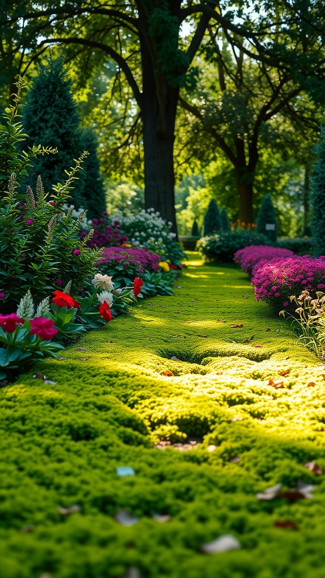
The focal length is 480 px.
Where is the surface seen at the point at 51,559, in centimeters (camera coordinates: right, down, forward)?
(-36, 87, 154)

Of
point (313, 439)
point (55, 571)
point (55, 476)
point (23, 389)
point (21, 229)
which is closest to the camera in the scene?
point (55, 571)

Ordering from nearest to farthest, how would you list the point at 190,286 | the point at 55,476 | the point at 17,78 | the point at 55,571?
1. the point at 55,571
2. the point at 55,476
3. the point at 190,286
4. the point at 17,78

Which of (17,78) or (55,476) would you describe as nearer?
(55,476)

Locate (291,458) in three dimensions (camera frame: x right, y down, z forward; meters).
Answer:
(0.65, 0.86, 2.41)

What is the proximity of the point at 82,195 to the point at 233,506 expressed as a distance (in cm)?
1181

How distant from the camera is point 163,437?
2.83m

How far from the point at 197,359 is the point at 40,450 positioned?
95.6 inches

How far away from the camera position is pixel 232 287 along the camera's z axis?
10.0 metres

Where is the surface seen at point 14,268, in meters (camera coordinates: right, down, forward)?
(-1.42, -0.19, 4.56)

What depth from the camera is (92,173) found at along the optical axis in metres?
13.5

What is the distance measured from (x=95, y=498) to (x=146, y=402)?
3.89 ft

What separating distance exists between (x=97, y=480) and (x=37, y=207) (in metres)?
3.64

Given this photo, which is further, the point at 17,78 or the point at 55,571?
the point at 17,78

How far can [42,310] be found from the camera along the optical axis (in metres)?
3.93

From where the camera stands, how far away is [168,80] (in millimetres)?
11266

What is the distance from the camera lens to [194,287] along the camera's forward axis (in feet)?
32.6

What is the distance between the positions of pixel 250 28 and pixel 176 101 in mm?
2733

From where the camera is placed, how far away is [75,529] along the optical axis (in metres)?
1.70

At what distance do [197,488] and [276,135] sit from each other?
1965 cm

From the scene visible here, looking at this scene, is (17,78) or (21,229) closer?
(21,229)

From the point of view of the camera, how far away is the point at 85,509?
6.23 feet

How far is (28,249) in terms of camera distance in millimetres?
4688
